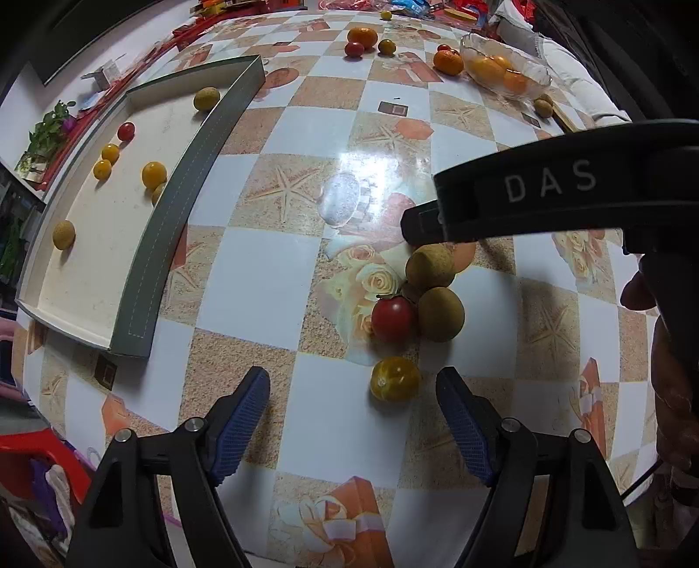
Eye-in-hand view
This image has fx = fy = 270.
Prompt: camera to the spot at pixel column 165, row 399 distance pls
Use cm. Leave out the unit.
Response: 12.4

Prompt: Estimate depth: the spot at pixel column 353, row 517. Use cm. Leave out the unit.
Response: 10.9

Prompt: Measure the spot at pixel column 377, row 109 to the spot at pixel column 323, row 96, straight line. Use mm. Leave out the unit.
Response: 53

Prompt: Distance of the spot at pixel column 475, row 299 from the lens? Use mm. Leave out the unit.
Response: 147

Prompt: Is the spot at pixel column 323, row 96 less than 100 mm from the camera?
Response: No

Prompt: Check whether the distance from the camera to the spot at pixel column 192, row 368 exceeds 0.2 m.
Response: No

